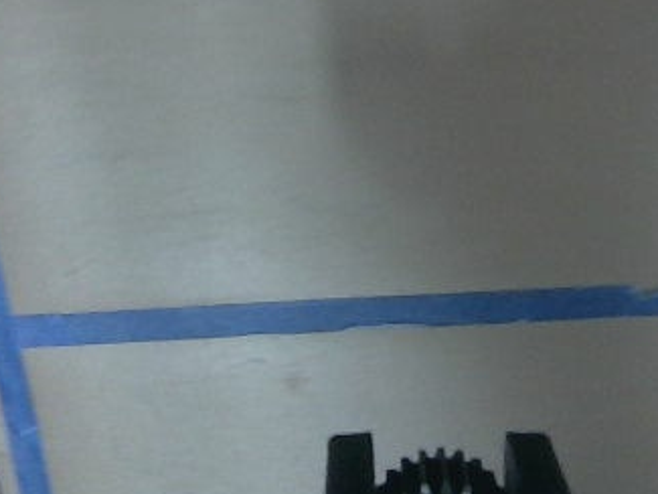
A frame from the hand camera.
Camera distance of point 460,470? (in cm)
15.9 centimeters.
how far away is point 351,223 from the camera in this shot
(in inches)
10.0 inches.
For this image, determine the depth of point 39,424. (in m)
0.284 meters.
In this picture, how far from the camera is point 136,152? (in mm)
251 millimeters.
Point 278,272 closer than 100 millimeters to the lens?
No.
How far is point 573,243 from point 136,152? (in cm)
12.0 centimeters.
